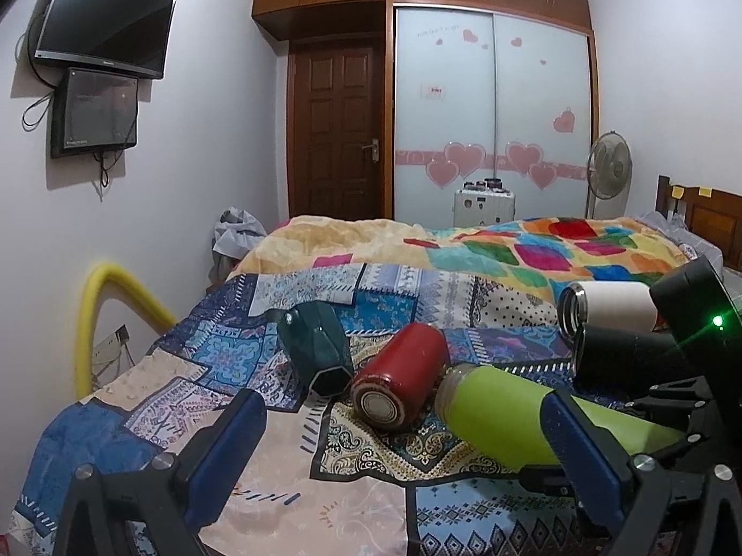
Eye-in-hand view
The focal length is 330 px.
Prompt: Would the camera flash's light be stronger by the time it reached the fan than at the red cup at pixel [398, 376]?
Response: no

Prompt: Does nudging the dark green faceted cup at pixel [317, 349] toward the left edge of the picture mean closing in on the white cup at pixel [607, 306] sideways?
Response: no

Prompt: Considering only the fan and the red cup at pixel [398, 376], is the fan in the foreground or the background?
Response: the background

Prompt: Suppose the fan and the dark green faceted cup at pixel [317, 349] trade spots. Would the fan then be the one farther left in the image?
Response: yes

